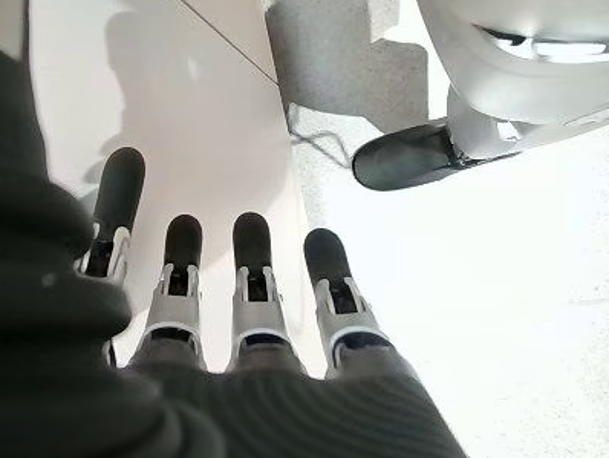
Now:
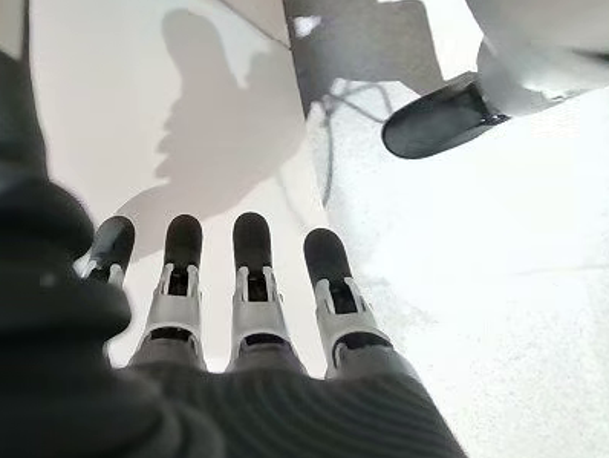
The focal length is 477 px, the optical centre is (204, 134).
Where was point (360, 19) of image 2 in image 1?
[344, 57]
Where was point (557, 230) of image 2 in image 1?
[542, 266]
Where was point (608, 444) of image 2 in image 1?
out of view
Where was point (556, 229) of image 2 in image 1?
[540, 264]
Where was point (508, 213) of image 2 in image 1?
[494, 249]
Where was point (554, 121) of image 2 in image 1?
[533, 158]
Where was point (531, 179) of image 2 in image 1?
[514, 215]
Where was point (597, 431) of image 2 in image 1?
out of view
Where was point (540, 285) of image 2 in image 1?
[528, 322]
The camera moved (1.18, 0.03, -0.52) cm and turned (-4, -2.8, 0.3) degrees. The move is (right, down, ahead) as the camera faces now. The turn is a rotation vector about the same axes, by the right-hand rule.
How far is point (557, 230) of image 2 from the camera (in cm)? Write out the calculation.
In image 1: (542, 266)
Lens distortion: too large to triangulate
Depth: about 50.0 cm
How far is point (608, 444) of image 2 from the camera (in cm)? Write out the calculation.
In image 1: out of view, so can't triangulate
Depth: about 48.0 cm
